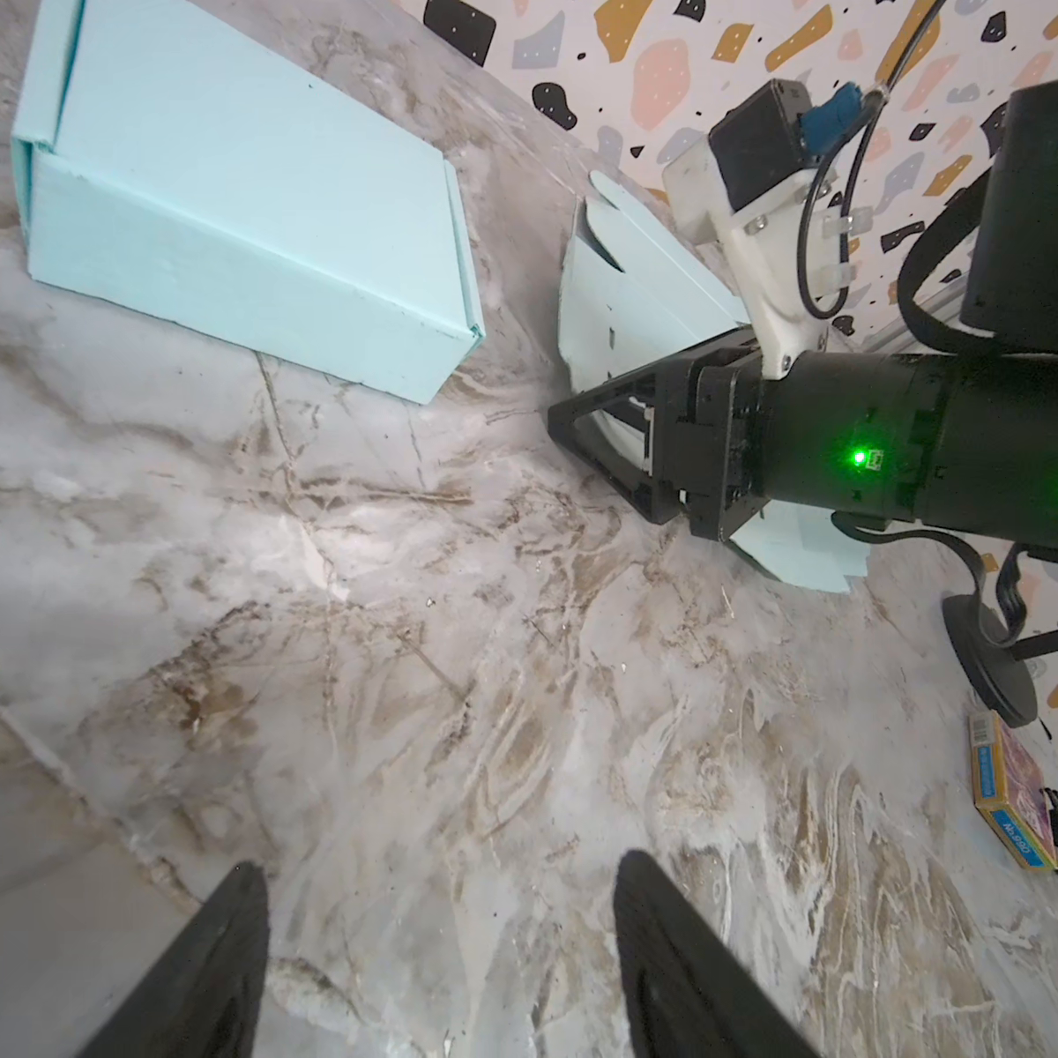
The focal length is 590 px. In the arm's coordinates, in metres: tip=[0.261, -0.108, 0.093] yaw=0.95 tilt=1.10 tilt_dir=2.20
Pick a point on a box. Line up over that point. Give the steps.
Box: at (225, 200)
Going straight down, the gripper lands at: (260, 917)
Error right in the picture ≈ -0.056 m
Error up in the picture ≈ 0.185 m
Picture right, in the arm's axes = (cos(yaw), sin(yaw)) = (cos(0.95), sin(0.95)) = (0.582, 0.813)
Picture up, in the arm's axes = (-sin(yaw), cos(yaw)) = (-0.813, 0.582)
Move = error right × picture right + error up × picture up = -0.056 × (0.582, 0.813) + 0.185 × (-0.813, 0.582) = (-0.183, 0.062) m
New position = tip + move = (0.261, -0.108) + (-0.183, 0.062) = (0.078, -0.046) m
Length of the move = √((-0.183)² + 0.062²) = 0.193 m
Lined up before moving (within 0.02 m)? 0.193 ≥ 0.02, so no
